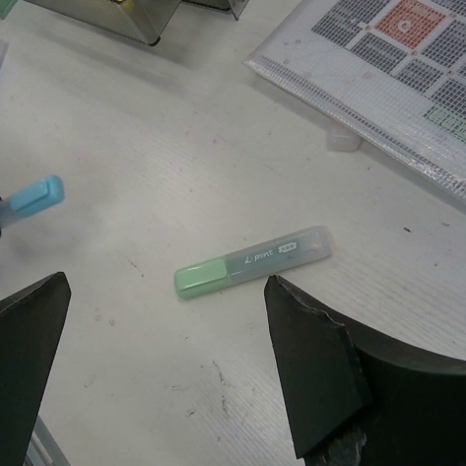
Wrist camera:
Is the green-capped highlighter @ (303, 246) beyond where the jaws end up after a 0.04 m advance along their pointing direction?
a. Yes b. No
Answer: a
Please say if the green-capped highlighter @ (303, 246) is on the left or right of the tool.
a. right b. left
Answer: a
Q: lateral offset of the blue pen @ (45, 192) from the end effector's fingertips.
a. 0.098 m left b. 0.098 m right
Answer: a
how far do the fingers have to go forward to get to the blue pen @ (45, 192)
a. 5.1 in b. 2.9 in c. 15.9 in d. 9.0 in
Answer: a
